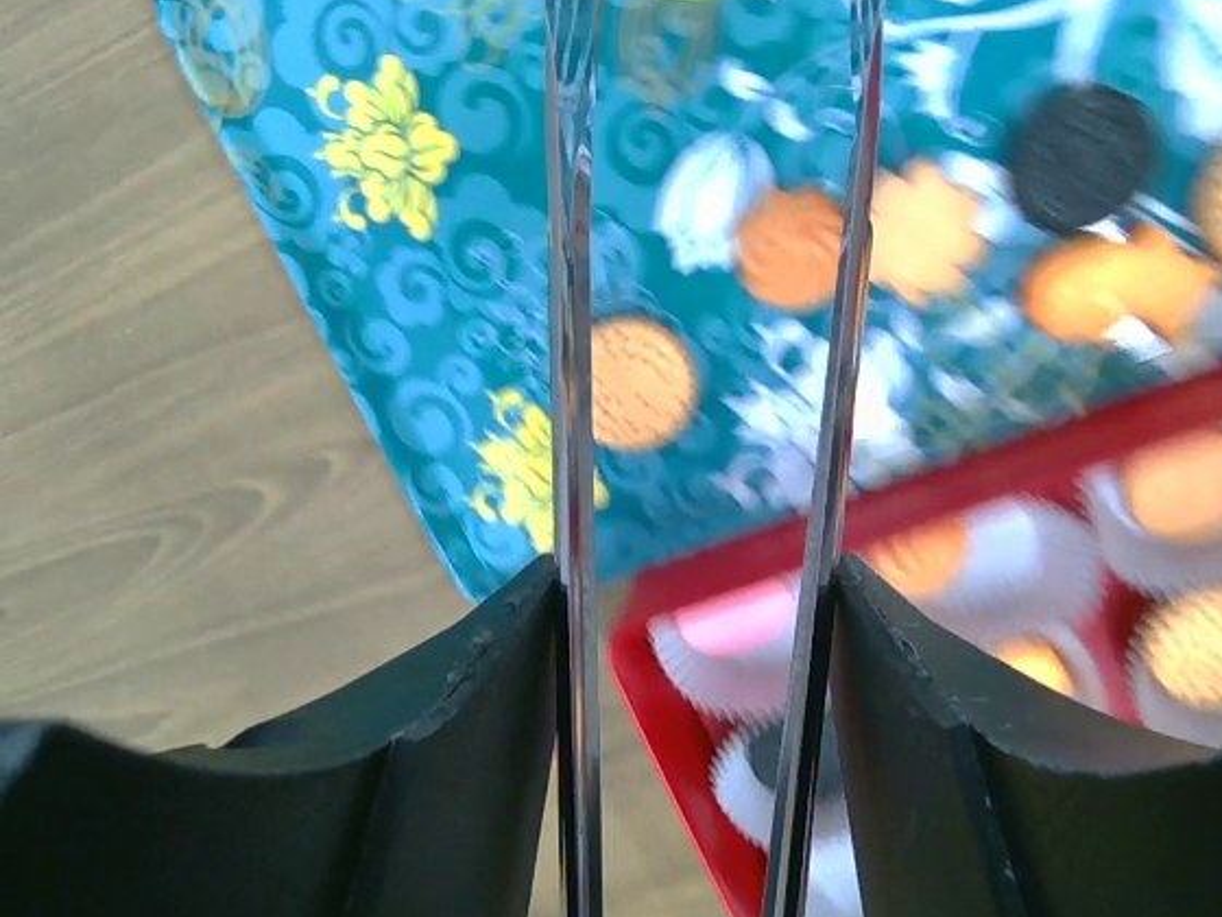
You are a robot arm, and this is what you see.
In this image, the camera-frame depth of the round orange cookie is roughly 30 cm.
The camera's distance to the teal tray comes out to 31 cm.
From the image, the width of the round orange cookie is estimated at 4 cm.
